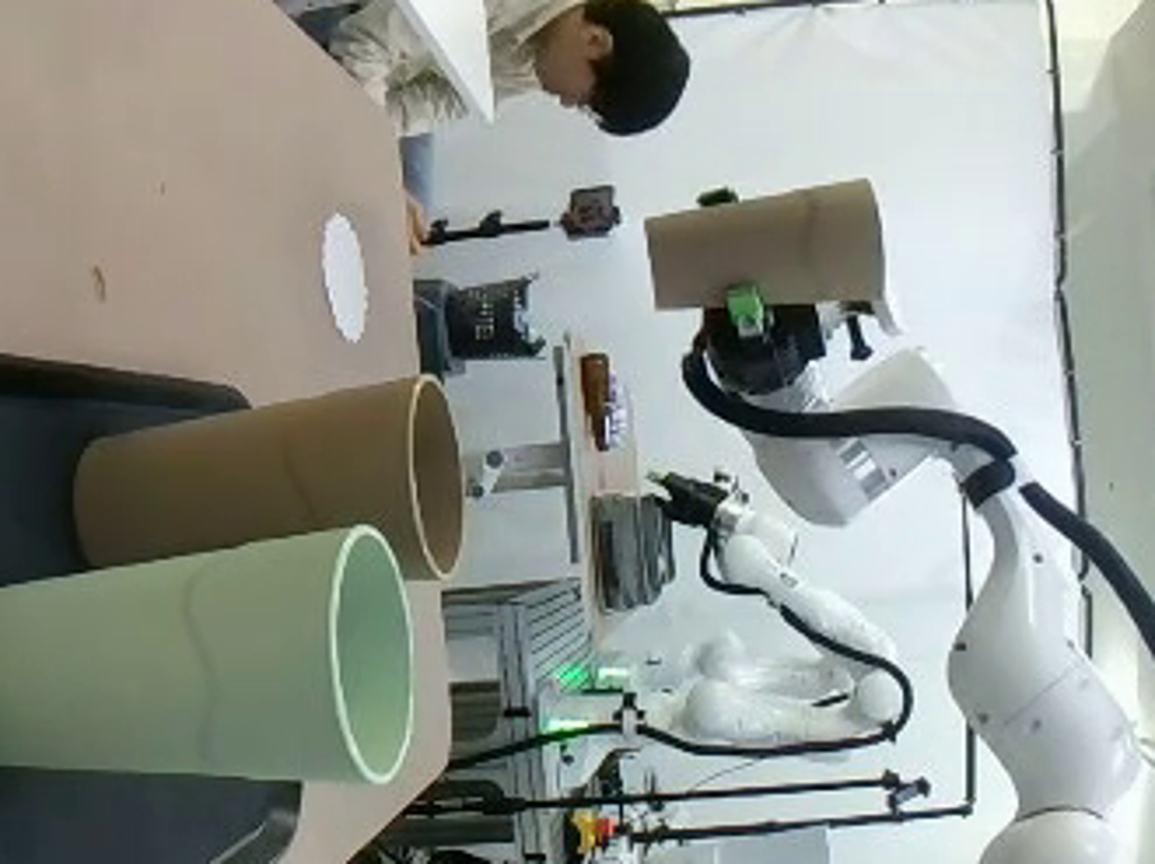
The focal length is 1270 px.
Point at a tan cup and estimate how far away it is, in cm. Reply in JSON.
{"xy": [264, 473], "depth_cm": 50.1}
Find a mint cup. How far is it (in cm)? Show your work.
Location: (159, 676)
Edges: (176, 557), (176, 774)
Size in the image = 774 - 557 = 217 px
Physical size: about 7.3 cm
Depth = focal length * physical size / size in the image = 1270 * 7.3 / 217 = 42.7 cm
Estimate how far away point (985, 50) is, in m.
3.221
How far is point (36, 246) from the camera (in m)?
0.498
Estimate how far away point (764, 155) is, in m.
3.322
